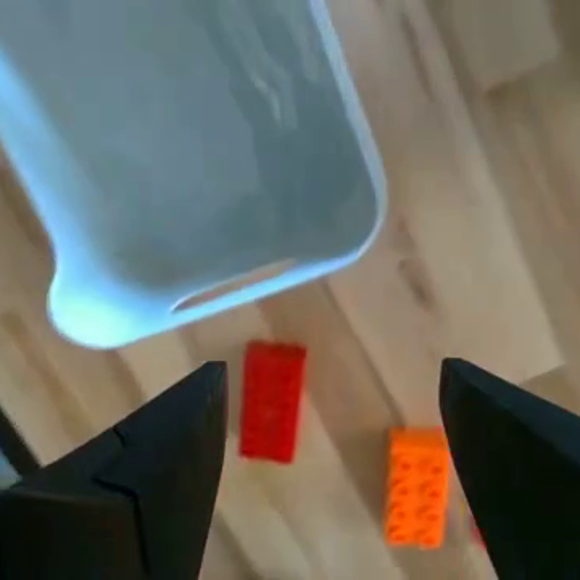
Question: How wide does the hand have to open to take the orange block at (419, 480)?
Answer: 3.3 cm

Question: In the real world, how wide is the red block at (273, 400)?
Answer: 3.3 cm

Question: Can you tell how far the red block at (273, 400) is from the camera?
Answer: 28.2 cm

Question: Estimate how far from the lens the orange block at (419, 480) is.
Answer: 27.9 cm

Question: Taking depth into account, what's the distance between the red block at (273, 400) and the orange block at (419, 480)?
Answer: 8.9 cm

